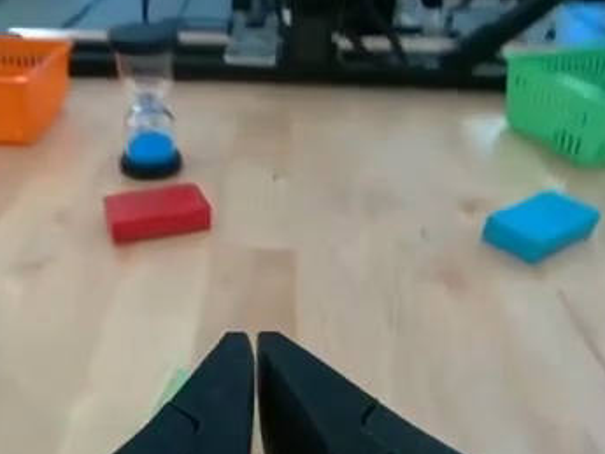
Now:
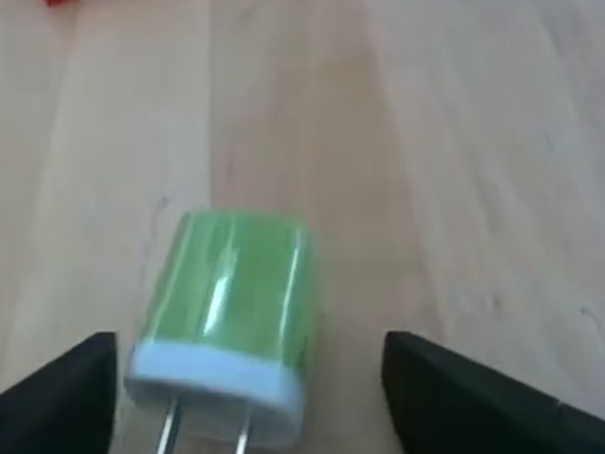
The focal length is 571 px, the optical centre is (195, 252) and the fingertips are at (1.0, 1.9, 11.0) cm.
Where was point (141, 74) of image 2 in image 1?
[162, 297]
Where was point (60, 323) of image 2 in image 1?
[99, 419]
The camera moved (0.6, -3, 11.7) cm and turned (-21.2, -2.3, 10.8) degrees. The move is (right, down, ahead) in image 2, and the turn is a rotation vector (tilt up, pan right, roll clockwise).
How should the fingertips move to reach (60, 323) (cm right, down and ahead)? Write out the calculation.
In image 1: (99, 419)
Lens distortion: small
With the camera's turn undone = (99, 419) rotated by (21.2, 2.3, -10.8) degrees = (138, 216)
Shift in y = 216 - 323 = -107 px
Pixels from centre = 216 - 252 = -36 px
Depth = (focal length * move down - pixels from centre * move ahead) / shift = (571 * (-3) - (-36) * 11.7) / (-107) = (-1713 - (-421.2)) / (-107) = -1291.8 / (-107) = 12.1 cm
Right of the camera = (x - centre x) * depth / focal length = (60 - 195) * 12.1 / 571 = -2.9 cm
Down from the camera = (y - centre y) * depth / focal length = (323 - 252) * 12.1 / 571 = 1.5 cm
Offset = (right, down, depth) - fingertips = (-2.9, 1.5, 12.1) - (1.0, 1.9, 11.0) = (-3.9, -0.4, 1.1) cm
Is that point where the fingertips would close? maybe
